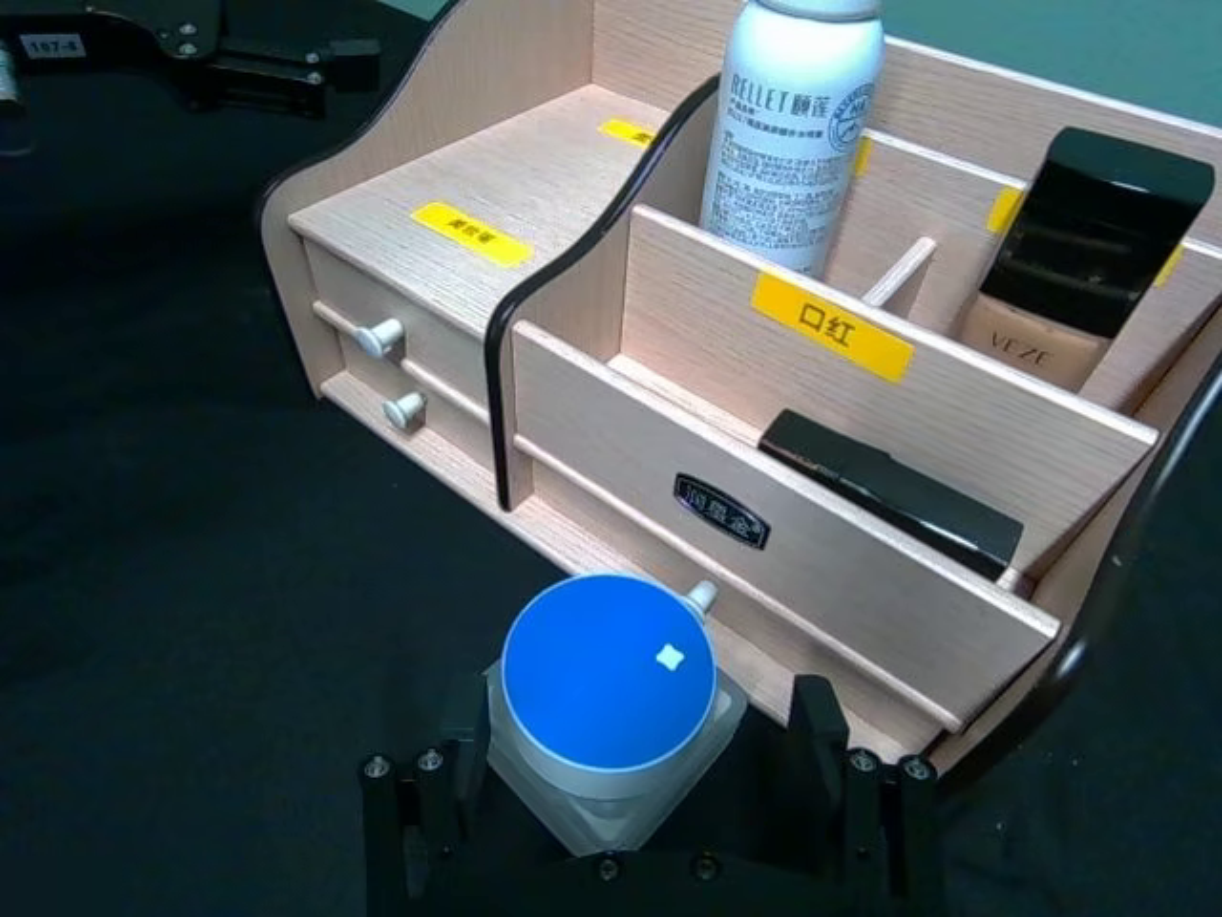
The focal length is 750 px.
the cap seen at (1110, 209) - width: 3.7 centimeters
